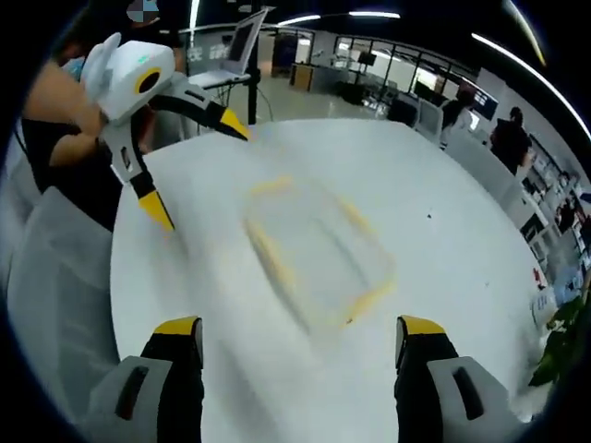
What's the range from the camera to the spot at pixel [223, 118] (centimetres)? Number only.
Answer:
19
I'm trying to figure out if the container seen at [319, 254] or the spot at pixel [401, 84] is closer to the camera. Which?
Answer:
container seen at [319, 254]
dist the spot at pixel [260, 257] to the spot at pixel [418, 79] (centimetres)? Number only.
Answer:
528
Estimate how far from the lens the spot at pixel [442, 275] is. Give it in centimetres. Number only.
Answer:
26
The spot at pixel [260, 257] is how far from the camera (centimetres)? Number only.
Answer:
25
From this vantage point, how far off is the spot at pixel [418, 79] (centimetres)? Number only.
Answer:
294
